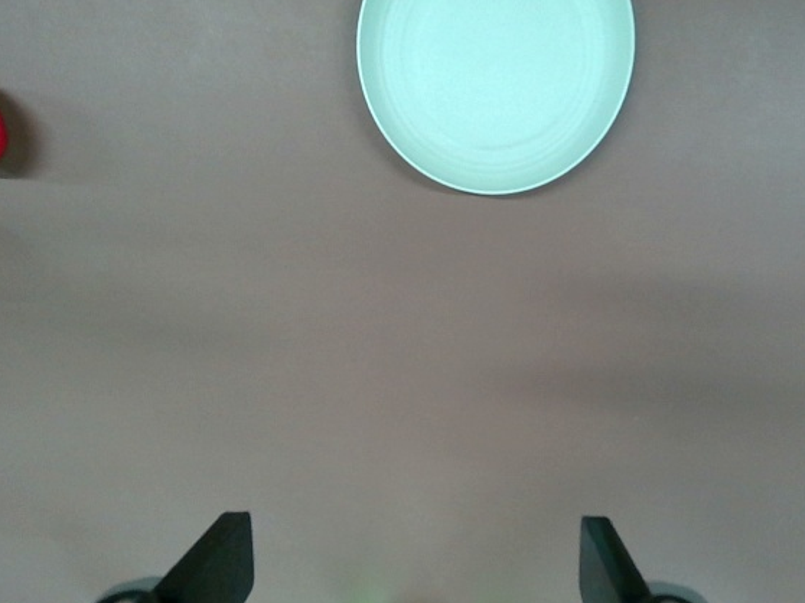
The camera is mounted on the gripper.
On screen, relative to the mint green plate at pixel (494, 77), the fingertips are lower.
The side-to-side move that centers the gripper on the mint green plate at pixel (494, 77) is 2 inches right.
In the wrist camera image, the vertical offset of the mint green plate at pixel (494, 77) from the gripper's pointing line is 9 inches up.
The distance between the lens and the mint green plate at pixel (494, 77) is 19 inches.
